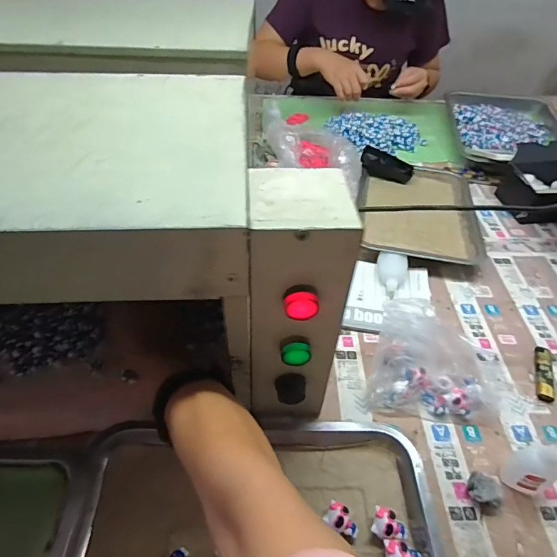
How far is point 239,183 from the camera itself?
1.047 feet

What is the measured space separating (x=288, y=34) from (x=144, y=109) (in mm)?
797

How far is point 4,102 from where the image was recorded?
1.314 feet

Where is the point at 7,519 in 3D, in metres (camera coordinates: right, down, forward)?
(-0.264, 0.234, 0.400)

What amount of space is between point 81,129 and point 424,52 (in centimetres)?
102.5

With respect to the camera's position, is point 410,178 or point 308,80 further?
point 308,80

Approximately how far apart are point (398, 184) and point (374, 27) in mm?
476

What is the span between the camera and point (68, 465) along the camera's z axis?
0.414 meters

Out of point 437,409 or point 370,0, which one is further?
point 370,0

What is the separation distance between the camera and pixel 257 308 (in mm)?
340

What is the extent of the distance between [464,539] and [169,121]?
1.626ft

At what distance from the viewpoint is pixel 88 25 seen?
771mm

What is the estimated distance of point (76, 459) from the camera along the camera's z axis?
421 mm

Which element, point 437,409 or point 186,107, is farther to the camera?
point 437,409

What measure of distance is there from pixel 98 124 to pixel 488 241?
2.085 feet

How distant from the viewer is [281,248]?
0.293 metres

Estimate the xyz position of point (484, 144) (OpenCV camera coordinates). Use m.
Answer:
(0.462, -0.301, 0.924)

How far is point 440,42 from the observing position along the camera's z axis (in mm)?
1087

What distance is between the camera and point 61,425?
18.15 inches

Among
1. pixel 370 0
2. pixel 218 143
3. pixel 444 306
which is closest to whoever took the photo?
pixel 218 143

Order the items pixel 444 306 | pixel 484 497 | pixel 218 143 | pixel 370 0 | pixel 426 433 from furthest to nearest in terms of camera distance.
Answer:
pixel 370 0 → pixel 444 306 → pixel 426 433 → pixel 484 497 → pixel 218 143

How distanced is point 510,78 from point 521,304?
2.045 m

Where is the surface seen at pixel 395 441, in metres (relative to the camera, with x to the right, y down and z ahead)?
(0.128, 0.179, 0.451)
